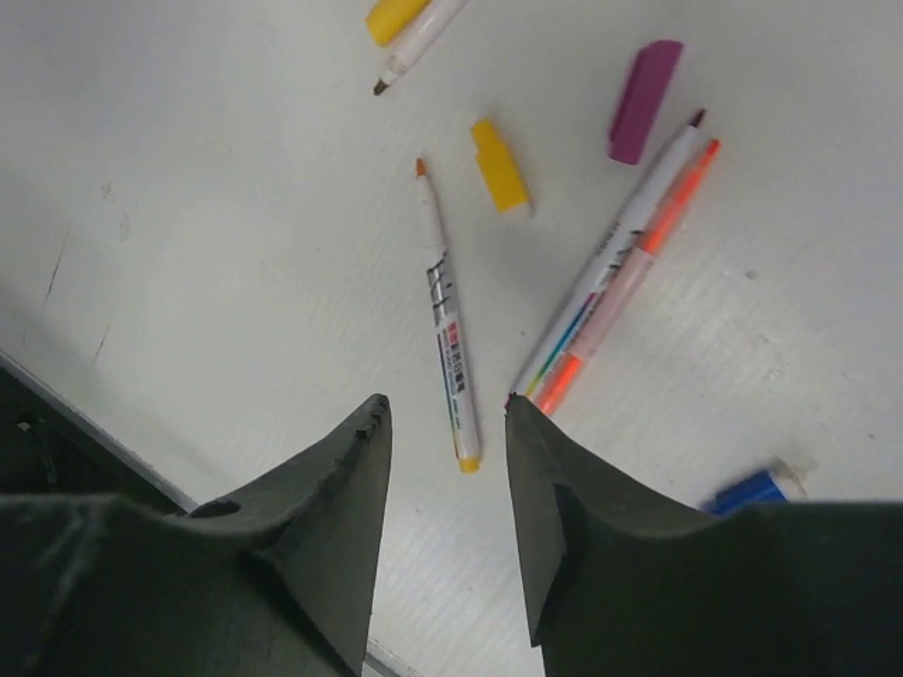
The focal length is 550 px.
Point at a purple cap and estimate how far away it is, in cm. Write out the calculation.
Pixel: (656, 59)
Edges: (624, 91), (659, 105)
Span in pixels = √((659 - 624)² + (105 - 91)²) = 38 px
Physical span ≈ 1.3 cm
Depth = focal length × physical span / span in pixels = 550 × 1.3 / 38 = 18.8 cm
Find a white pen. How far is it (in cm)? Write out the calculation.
Pixel: (443, 295)
Edges: (420, 158), (472, 471)
Span in pixels = √((472 - 420)² + (471 - 158)²) = 317 px
Physical span ≈ 13.5 cm
Depth = focal length × physical span / span in pixels = 550 × 13.5 / 317 = 23.4 cm
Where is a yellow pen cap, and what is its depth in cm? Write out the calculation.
Pixel: (510, 193)
Edges: (479, 121), (519, 216)
Span in pixels = √((519 - 479)² + (216 - 121)²) = 103 px
Physical span ≈ 3.9 cm
Depth = focal length × physical span / span in pixels = 550 × 3.9 / 103 = 20.8 cm
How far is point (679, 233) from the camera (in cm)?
20.6
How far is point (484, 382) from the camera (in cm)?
23.9
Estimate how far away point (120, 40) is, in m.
0.25
